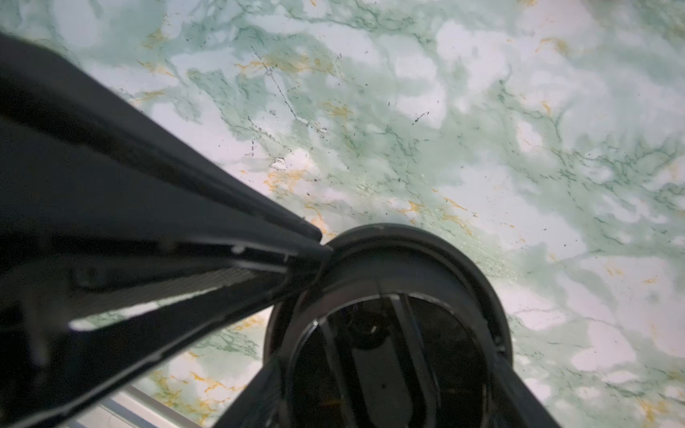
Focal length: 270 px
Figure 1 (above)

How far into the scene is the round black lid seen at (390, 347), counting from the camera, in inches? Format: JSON {"answer_in": 3.1}
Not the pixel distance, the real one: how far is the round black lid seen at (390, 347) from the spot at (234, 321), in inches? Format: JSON {"answer_in": 1.9}
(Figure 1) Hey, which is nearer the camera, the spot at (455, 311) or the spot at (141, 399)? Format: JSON {"answer": "spot at (455, 311)"}
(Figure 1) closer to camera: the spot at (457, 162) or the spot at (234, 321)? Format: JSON {"answer": "spot at (234, 321)"}
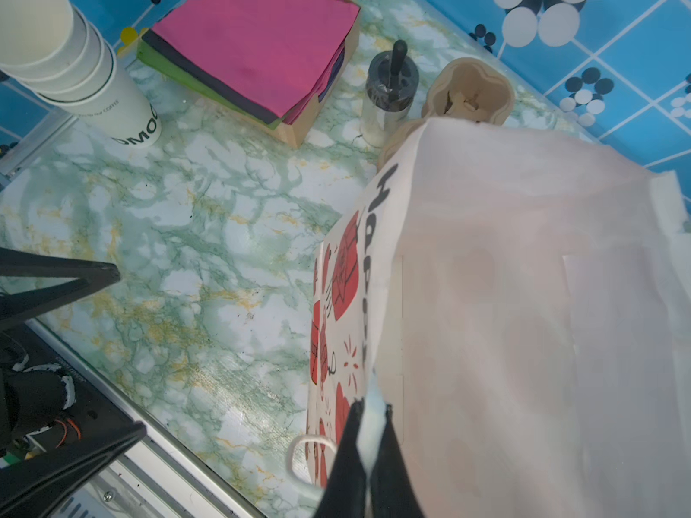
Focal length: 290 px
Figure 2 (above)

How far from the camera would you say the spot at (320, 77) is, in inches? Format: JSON {"answer_in": 16.0}
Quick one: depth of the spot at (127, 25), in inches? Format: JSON {"answer_in": 18.7}
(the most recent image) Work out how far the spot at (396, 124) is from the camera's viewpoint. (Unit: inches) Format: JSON {"answer_in": 14.9}
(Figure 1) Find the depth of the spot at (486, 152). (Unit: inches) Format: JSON {"answer_in": 7.2}
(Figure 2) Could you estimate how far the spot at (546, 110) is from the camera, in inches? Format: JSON {"answer_in": 18.1}
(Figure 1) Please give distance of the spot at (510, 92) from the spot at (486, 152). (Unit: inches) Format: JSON {"answer_in": 1.7}
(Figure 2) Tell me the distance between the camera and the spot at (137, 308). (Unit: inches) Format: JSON {"answer_in": 15.6}
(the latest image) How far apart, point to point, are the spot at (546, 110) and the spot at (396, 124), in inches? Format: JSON {"answer_in": 11.3}
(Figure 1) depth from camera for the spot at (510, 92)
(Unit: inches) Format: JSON {"answer_in": 7.0}
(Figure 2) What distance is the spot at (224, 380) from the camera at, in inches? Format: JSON {"answer_in": 15.3}
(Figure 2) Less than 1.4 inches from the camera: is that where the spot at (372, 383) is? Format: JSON {"answer": false}
